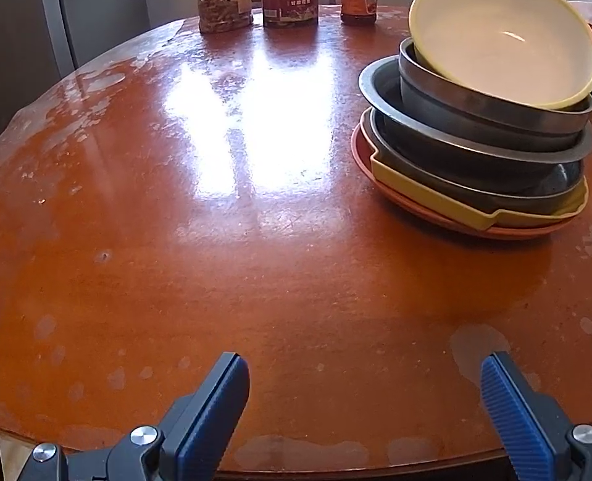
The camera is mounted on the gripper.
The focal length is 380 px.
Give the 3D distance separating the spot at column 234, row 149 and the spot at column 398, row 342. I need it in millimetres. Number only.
201
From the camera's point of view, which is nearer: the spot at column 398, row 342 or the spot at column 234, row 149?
spot at column 398, row 342
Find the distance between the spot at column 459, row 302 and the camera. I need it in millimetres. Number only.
178
